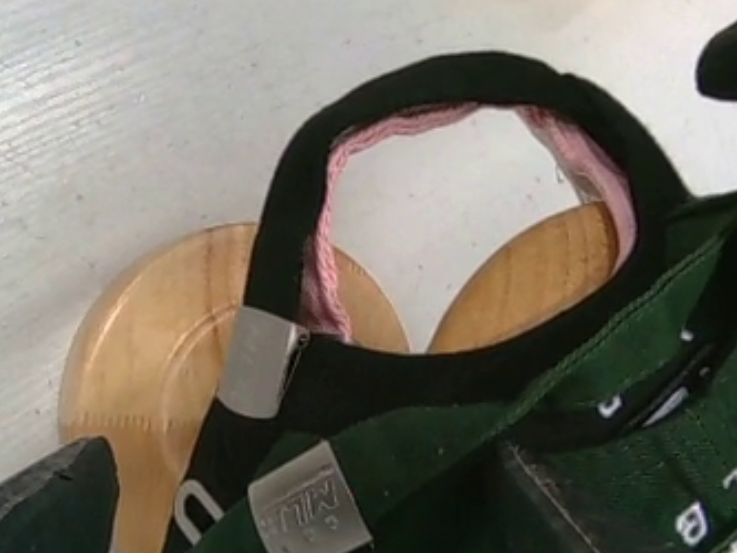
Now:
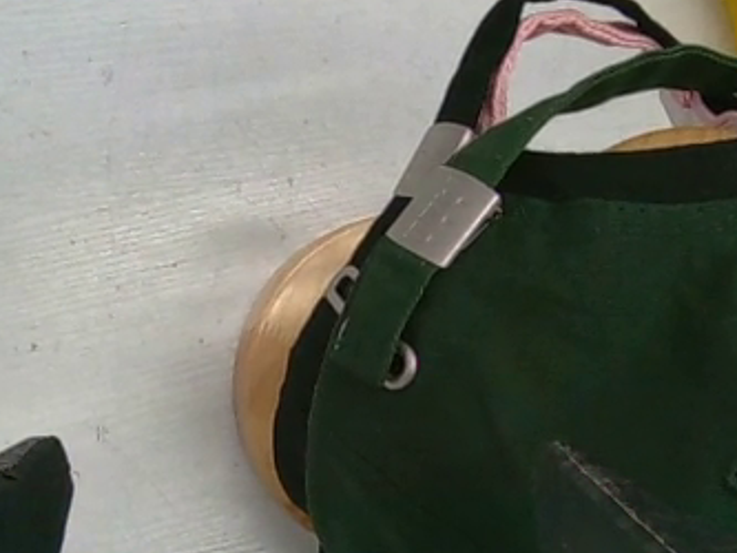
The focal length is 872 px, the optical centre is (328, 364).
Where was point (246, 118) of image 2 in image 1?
[6, 140]
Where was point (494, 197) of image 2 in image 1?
moved
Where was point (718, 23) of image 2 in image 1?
out of view
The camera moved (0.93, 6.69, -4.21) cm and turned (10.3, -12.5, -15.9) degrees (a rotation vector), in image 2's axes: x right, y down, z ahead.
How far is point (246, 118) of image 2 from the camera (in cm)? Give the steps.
In image 1: (6, 140)
Lens distortion: small
Without the rotation = (6, 140) rotated by (-10.3, 12.5, 15.9) degrees = (260, 259)
Disparity in y = 259 - 118 = 141 px
Pixels from centre = 259 - 364 = -105 px
Depth = (focal length * move down - pixels from centre * move ahead) / disparity = (872 * 6.69 - (-105) * (-4.21)) / 141 = (5833.68 - 442.05) / 141 = 5391.63 / 141 = 38.2 cm
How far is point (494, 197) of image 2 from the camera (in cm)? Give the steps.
In image 1: it moved, so can't triangulate
Estimated depth ~ 18.5 cm
